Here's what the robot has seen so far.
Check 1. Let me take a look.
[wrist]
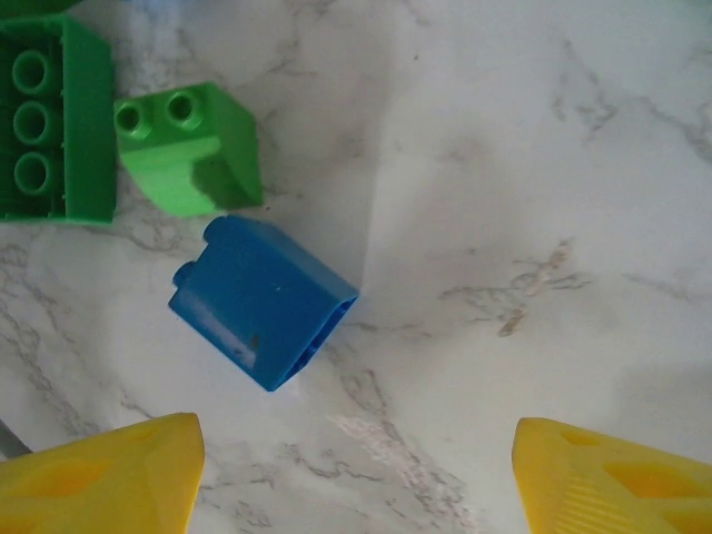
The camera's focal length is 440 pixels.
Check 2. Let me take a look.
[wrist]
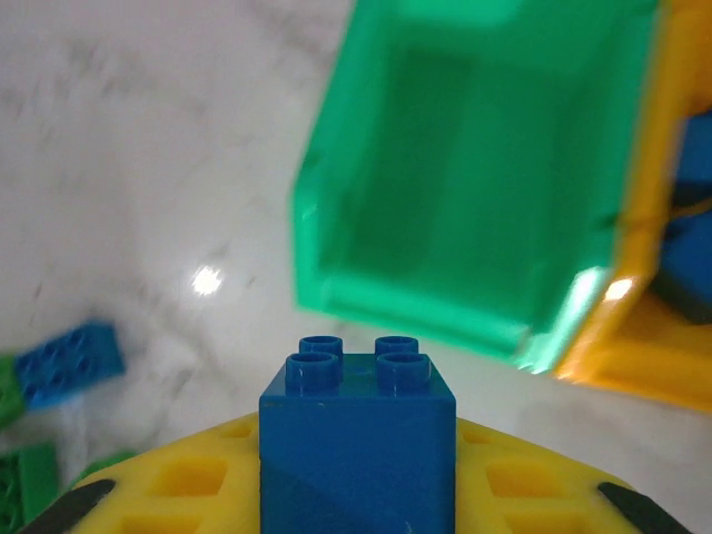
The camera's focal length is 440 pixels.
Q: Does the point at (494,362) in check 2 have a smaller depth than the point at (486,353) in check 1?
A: No
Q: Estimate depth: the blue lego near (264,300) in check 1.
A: 114 millimetres
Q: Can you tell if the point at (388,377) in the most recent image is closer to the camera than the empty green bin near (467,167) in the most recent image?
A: Yes
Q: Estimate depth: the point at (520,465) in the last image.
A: 70 millimetres
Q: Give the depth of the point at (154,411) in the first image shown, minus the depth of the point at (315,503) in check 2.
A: 89 millimetres
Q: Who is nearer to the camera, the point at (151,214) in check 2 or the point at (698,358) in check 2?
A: The point at (698,358) in check 2
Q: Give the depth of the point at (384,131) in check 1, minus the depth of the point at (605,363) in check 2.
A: -38 millimetres
